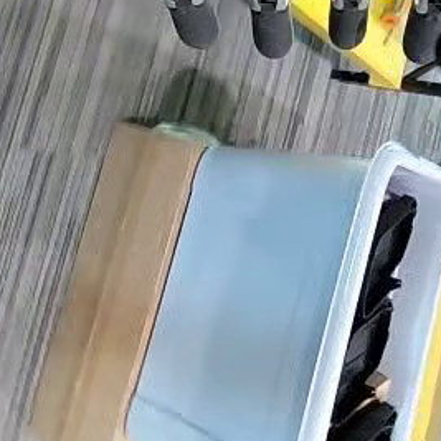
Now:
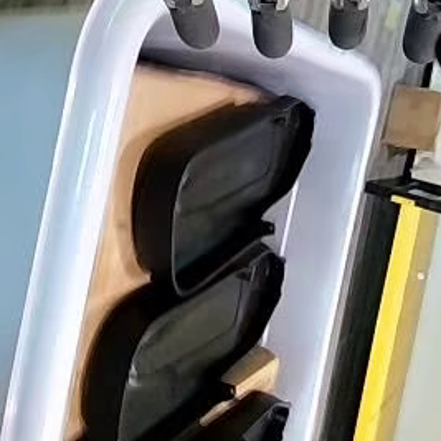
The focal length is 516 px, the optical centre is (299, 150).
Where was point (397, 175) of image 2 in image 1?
hidden
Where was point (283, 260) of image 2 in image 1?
[394, 307]
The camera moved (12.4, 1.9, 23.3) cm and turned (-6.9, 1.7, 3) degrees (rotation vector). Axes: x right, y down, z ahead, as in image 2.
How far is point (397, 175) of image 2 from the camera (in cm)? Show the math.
Same point in image 1: hidden, so can't triangulate
Estimated depth ~ 156.5 cm
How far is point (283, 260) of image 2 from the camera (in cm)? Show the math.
Same point in image 1: (394, 307)
Lens distortion: small
Without the rotation = (394, 307) rotated by (6.9, -1.7, -3) degrees = (382, 236)
Parallax in x = 382 - 283 = 99 px
Pixels from centre = 382 - 299 = 83 px
Depth = (focal length * move right - pixels from centre * move ahead) / parallax = (516 * 12.4 - 83 * 23.3) / 99 = (6398.4 - 1933.9) / 99 = 4464.5 / 99 = 45.1 cm
